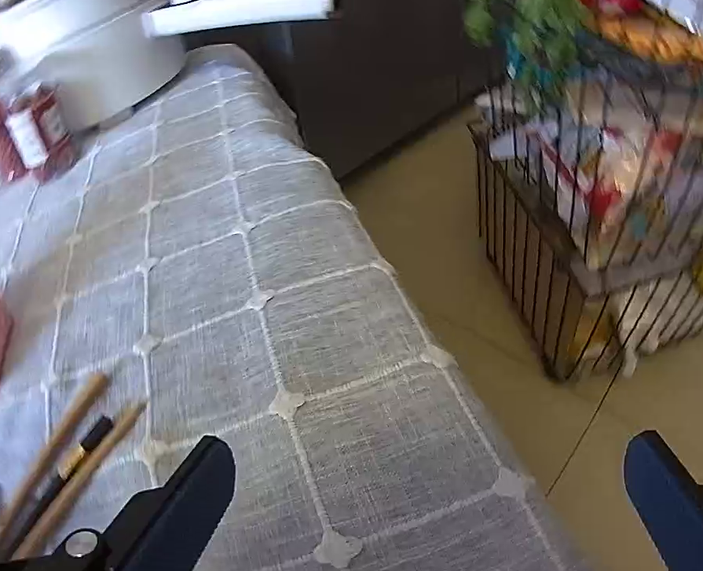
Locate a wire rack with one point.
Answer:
(642, 225)

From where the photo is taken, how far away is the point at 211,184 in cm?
36.4

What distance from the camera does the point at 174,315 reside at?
0.273m

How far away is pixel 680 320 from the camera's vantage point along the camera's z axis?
0.480 m

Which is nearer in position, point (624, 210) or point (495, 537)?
point (495, 537)

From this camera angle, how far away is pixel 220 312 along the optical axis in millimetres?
268

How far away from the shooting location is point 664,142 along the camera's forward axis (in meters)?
0.300

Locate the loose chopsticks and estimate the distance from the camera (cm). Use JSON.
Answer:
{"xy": [65, 464], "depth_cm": 21.1}

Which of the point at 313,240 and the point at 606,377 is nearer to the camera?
the point at 313,240

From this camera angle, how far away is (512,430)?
20.78 inches

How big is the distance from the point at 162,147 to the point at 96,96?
0.434 feet

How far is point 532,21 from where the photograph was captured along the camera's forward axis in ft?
0.848

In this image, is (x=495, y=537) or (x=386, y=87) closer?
(x=495, y=537)

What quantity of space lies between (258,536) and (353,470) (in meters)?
0.049

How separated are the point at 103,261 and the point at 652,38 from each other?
0.404m

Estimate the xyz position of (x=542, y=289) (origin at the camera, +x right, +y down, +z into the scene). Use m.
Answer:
(0.200, 0.003, 0.482)

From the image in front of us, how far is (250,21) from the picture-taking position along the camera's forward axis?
422 millimetres

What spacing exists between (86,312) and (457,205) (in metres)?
0.644

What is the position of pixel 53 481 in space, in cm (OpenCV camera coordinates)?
(-16.1, 9.8, 20.3)
